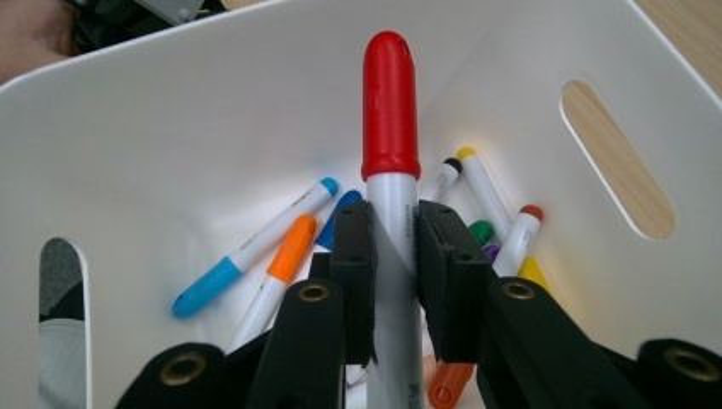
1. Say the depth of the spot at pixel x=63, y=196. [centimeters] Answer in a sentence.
Relative to the camera, the spot at pixel x=63, y=196 sits at a depth of 17.5 cm.
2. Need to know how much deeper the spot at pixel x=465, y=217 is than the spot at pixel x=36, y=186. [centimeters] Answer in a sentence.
In this image, the spot at pixel x=465, y=217 is behind the spot at pixel x=36, y=186 by roughly 10.0 cm.
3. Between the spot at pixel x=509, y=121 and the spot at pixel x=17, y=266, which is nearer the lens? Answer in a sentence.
Weighing the spot at pixel x=17, y=266 against the spot at pixel x=509, y=121 for camera distance, the nearer is the spot at pixel x=17, y=266.
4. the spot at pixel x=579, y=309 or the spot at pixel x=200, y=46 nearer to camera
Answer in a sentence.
Comparing how far the spot at pixel x=579, y=309 and the spot at pixel x=200, y=46 are from the camera, the nearer is the spot at pixel x=200, y=46.
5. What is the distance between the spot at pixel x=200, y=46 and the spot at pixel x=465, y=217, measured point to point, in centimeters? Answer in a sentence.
A string stretched from the spot at pixel x=200, y=46 to the spot at pixel x=465, y=217 would measure 19.4 cm.
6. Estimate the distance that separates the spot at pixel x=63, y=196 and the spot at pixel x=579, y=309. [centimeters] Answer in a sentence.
The segment joining the spot at pixel x=63, y=196 and the spot at pixel x=579, y=309 has a length of 28.3 cm.
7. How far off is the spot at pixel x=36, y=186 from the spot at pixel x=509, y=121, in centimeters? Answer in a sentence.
A straight line from the spot at pixel x=509, y=121 to the spot at pixel x=36, y=186 would be 25.0 cm long.
